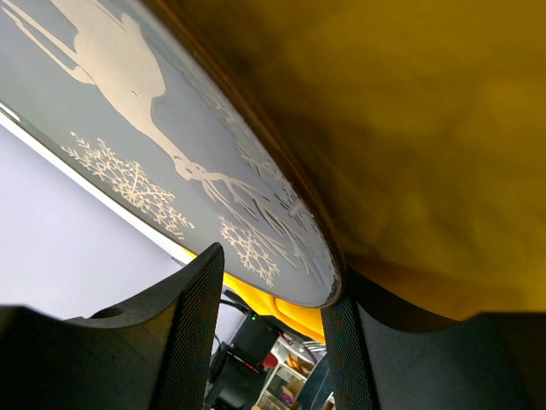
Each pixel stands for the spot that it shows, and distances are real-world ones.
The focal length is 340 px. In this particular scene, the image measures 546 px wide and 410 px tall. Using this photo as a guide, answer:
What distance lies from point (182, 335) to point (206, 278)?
0.089 feet

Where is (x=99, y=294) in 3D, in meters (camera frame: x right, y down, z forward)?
(-0.352, 0.180, 0.667)

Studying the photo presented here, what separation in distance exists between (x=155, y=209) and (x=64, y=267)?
0.554 meters

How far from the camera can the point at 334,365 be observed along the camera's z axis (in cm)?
10.2

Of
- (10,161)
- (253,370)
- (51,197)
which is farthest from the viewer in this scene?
(51,197)

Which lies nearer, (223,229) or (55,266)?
(223,229)

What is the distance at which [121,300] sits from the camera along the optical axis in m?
0.697

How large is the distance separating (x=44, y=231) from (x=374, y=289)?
0.669 meters

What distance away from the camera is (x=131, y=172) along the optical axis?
159 millimetres

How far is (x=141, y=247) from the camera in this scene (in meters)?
0.710

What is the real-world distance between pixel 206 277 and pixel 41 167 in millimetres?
613

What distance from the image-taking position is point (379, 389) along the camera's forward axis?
6.5 centimetres

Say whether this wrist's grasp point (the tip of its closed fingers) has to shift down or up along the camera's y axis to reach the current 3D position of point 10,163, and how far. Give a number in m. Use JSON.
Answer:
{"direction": "up", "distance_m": 0.086}

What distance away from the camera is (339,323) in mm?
94

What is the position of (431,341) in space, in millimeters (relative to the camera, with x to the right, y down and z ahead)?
(21, 19, 45)

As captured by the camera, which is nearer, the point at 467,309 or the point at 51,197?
the point at 467,309

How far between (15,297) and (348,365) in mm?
692

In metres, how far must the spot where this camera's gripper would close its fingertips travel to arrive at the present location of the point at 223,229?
0.022

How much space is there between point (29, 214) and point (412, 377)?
0.689 meters

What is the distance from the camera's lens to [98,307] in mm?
668

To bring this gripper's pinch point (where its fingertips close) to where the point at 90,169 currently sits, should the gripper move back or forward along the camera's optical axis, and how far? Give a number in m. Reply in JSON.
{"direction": "forward", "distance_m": 0.041}

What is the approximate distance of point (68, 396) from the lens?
0.044 metres

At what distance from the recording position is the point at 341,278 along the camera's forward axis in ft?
0.316

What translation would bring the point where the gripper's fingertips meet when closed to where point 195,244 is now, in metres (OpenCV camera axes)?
(-0.044, 0.006, 0.049)

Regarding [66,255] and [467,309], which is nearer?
[467,309]

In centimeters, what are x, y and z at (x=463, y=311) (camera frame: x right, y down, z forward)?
(5.7, 3.2, 9.9)

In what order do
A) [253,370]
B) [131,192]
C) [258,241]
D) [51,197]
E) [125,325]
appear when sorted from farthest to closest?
1. [51,197]
2. [253,370]
3. [131,192]
4. [258,241]
5. [125,325]
